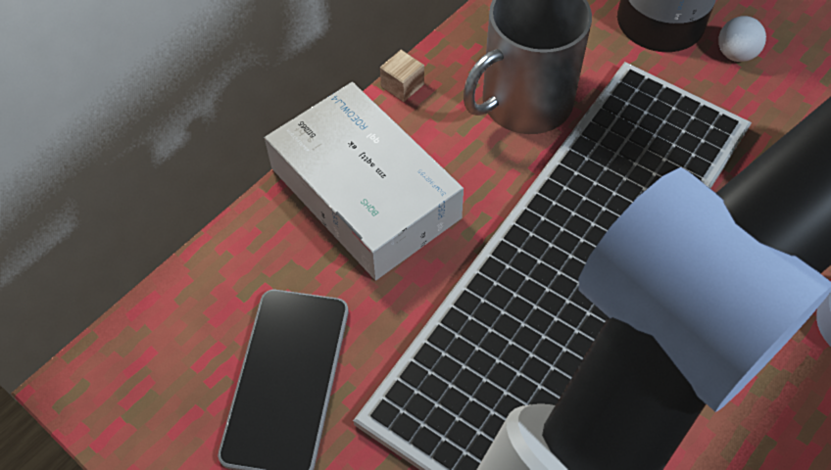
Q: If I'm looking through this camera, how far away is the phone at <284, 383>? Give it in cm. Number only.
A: 72.0
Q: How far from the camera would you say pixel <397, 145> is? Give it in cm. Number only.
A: 78.9
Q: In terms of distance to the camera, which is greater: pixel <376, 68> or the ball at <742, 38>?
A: pixel <376, 68>
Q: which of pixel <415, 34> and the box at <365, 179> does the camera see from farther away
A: pixel <415, 34>
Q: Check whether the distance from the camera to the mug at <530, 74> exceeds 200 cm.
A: No
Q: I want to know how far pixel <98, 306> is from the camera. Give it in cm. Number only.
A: 133.4
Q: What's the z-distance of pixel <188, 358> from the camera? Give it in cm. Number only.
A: 74.0
